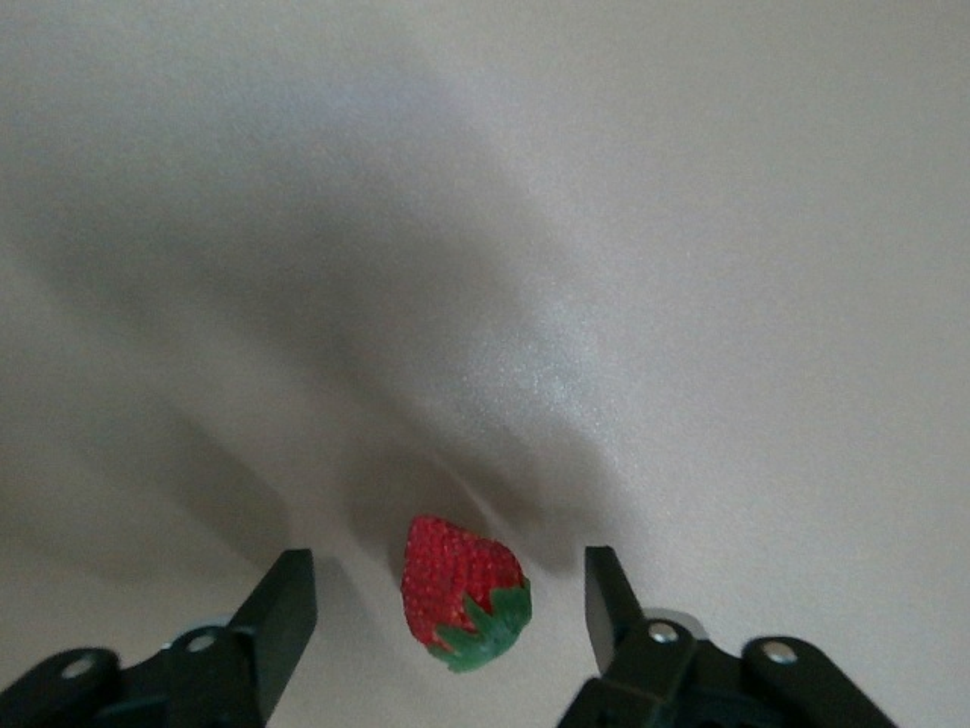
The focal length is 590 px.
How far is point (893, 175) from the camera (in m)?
0.163
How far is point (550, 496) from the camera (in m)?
0.163
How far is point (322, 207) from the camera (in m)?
0.146
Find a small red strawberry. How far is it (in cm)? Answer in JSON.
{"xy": [466, 595], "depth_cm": 13.5}
